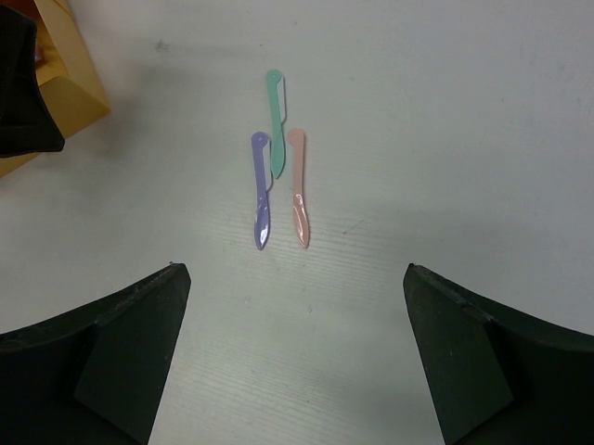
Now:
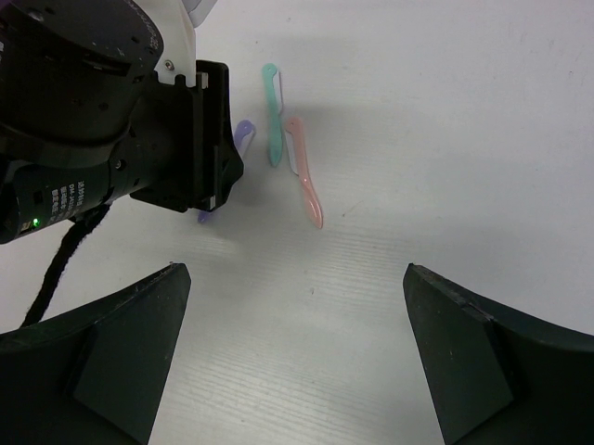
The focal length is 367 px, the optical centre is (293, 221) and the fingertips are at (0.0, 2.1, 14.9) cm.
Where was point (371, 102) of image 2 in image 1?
[376, 117]
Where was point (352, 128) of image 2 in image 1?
[355, 143]
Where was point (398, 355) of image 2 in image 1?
[389, 349]
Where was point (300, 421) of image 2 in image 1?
[294, 413]
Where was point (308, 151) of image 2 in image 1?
[308, 164]
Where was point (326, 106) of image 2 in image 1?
[330, 118]
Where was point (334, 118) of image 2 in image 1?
[338, 132]
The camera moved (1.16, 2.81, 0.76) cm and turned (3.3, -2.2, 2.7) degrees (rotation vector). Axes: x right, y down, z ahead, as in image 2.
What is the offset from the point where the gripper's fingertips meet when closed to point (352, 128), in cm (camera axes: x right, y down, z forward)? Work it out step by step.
Match in image 1: (355, 143)
Lens distortion: small
With the camera's turn undone = (355, 143) rotated by (-3.3, 2.2, -2.7) degrees = (366, 161)
Disparity in y = 161 - 128 = 33 px
Pixels from centre = 161 - 221 = -60 px
Depth = (focal length * move down - pixels from centre * move ahead) / disparity = (367 * 2.81 - (-60) * 0.76) / 33 = (1031.27 - (-45.6)) / 33 = 1076.87 / 33 = 32.6 cm
Right of the camera = (x - centre x) * depth / focal length = (352 - 293) * 32.6 / 367 = 5.2 cm
Down from the camera = (y - centre y) * depth / focal length = (128 - 221) * 32.6 / 367 = -8.3 cm
From the fingertips = (right, down, depth) - fingertips = (5.2, -8.3, 32.6) - (0.0, 2.1, 14.9) = (5.2, -10.4, 17.7) cm
If I closed now, would that point be between the fingertips? no
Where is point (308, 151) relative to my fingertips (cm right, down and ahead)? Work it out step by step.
Match in image 1: (308, 164)
Lens distortion: small
With the camera's turn undone = (308, 164) rotated by (-3.3, 2.2, -2.7) degrees = (320, 184)
Disparity in y = 184 - 151 = 33 px
Pixels from centre = 184 - 221 = -37 px
Depth = (focal length * move down - pixels from centre * move ahead) / disparity = (367 * 2.81 - (-37) * 0.76) / 33 = (1031.27 - (-28.12)) / 33 = 1059.39 / 33 = 32.1 cm
Right of the camera = (x - centre x) * depth / focal length = (308 - 293) * 32.1 / 367 = 1.3 cm
Down from the camera = (y - centre y) * depth / focal length = (151 - 221) * 32.1 / 367 = -6.1 cm
From the fingertips = (right, down, depth) - fingertips = (1.3, -6.1, 32.1) - (0.0, 2.1, 14.9) = (1.3, -8.2, 17.2) cm
If I closed now, would that point be between the fingertips? no
